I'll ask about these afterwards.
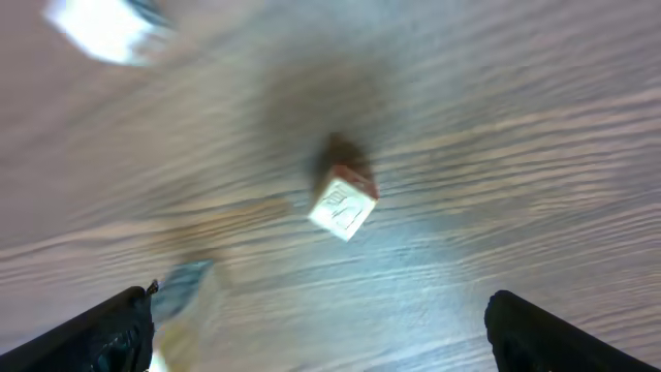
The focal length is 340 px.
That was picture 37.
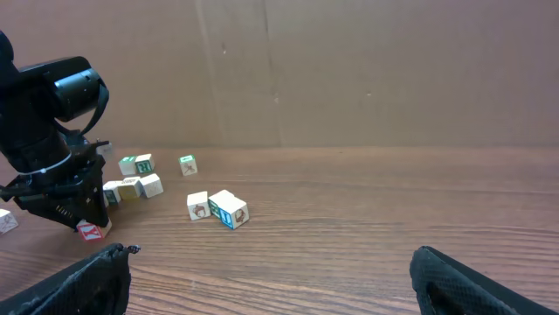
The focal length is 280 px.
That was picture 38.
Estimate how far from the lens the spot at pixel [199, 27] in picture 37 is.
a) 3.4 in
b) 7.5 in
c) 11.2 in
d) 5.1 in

b

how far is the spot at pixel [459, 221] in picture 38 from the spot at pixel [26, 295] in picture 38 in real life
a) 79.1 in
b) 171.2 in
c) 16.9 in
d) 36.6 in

c

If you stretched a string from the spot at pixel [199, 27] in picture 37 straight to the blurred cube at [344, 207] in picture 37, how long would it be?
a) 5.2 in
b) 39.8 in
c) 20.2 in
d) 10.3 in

a

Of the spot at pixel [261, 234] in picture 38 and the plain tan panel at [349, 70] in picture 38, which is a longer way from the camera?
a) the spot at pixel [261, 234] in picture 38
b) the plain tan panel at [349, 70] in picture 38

b

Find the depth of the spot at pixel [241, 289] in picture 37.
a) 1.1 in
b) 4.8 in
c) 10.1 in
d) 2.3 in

c

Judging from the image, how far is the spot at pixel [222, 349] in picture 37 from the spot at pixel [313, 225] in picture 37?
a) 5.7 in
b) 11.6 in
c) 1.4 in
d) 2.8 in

a

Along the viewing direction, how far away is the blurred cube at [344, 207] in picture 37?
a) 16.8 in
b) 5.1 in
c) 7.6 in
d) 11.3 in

c

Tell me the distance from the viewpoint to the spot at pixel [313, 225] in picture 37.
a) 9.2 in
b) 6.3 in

a

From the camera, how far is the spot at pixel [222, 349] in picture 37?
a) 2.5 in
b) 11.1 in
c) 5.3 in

b

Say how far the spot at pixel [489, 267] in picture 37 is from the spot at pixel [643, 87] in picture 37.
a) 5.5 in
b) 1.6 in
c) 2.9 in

a

